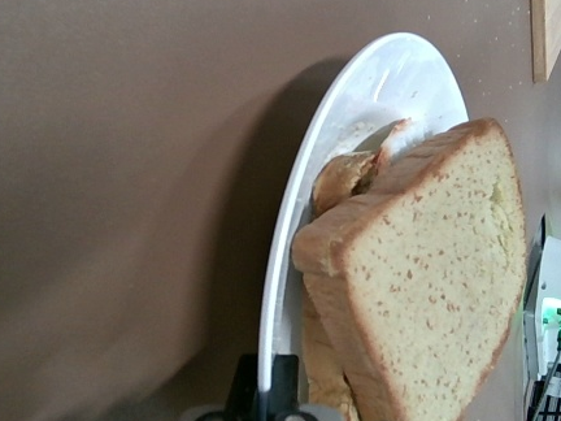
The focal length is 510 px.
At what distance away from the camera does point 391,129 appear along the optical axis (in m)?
0.196

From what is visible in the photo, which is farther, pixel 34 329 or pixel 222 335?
pixel 222 335

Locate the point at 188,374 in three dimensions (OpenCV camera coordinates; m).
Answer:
(-0.028, 0.051, 0.159)

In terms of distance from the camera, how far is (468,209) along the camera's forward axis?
0.639 feet

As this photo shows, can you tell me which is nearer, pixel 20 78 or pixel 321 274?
pixel 20 78

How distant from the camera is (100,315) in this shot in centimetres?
13.2

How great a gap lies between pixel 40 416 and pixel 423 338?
0.381 ft

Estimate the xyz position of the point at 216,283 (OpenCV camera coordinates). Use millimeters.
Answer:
(-21, 24, 167)

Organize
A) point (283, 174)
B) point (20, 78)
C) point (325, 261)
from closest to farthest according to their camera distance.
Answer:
1. point (20, 78)
2. point (325, 261)
3. point (283, 174)

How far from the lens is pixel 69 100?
0.121 m

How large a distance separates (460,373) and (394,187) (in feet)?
0.264

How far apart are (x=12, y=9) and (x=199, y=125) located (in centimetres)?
6.0

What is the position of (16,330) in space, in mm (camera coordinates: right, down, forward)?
(-59, 27, 115)

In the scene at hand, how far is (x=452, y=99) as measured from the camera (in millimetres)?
246

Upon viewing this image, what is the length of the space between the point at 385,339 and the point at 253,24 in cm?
11.4

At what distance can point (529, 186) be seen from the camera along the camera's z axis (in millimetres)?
666

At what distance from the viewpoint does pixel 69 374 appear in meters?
0.126

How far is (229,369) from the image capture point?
0.175 m

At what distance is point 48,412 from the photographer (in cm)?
12.2

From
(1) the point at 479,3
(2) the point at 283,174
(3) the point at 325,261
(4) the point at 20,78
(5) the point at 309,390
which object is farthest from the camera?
(1) the point at 479,3

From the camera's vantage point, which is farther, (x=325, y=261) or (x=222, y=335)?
(x=222, y=335)

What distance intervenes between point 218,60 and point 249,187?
44mm

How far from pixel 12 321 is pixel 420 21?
0.276m
